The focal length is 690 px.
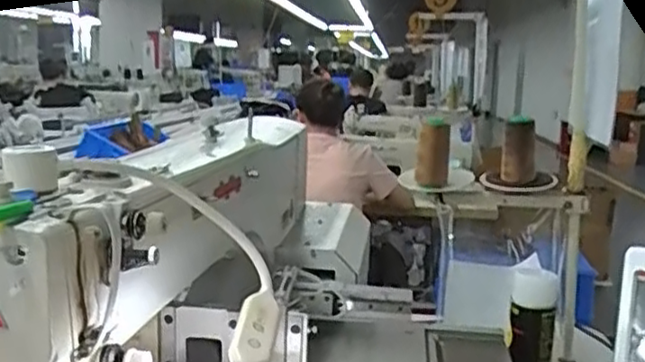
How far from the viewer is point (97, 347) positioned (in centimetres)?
49.0

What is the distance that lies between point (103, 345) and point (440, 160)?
0.711 m

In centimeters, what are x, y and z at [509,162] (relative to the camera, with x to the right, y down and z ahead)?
(28.7, -2.8, 105.9)

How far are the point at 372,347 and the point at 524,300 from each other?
231 millimetres

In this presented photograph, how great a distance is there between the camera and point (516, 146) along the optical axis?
105.7cm

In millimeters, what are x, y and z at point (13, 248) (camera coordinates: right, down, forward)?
(-188, 41, 418)

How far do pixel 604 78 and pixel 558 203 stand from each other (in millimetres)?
202

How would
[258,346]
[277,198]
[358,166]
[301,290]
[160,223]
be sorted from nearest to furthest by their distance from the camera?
[258,346] → [160,223] → [301,290] → [277,198] → [358,166]

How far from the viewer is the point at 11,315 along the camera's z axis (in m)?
0.435

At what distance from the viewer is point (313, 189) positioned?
85.06 inches

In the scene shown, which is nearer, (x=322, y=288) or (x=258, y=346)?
(x=258, y=346)

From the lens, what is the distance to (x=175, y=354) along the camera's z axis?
2.385ft

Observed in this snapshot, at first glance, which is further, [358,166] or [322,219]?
[358,166]

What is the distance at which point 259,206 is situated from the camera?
940 mm

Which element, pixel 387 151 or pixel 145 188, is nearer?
pixel 145 188

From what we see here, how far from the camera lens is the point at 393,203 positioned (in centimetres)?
218.4

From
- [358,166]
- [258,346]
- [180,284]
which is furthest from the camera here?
[358,166]

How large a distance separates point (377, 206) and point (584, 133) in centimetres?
120.5

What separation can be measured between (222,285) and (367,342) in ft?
0.681

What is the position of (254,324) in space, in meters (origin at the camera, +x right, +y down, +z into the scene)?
(-0.047, 0.100, 0.481)

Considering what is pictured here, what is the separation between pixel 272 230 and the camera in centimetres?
100.0

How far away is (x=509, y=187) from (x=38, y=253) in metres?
0.814

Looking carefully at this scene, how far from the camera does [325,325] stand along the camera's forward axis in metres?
0.903
